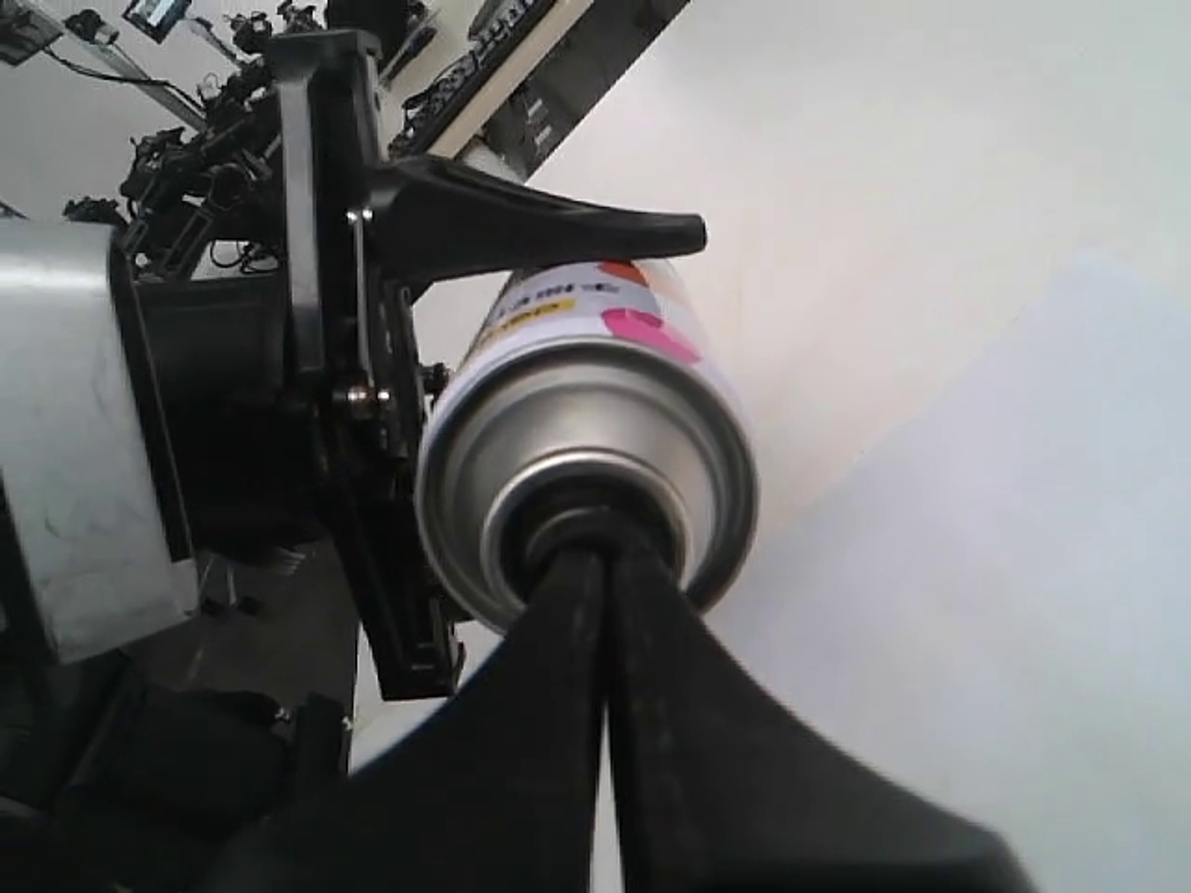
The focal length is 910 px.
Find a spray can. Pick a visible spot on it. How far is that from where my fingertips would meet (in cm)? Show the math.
Where the fingertips would meet: pixel (605, 666), depth ≈ 12.0 cm
Spray can: pixel (585, 400), depth ≈ 13.2 cm
Ahead = object depth - fingertip depth = 13.2 - 12.0 = 1.2 cm
Right of the fingertips ≈ -0.3 cm
Down from the fingertips ≈ -3.5 cm
Total distance = √(ahead² + right² + down²) = √(1.2² + (-0.3)² + (-3.5)²) = 3.7 cm
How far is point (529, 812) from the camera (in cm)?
5.9
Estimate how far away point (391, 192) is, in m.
0.201
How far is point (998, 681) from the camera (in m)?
0.263
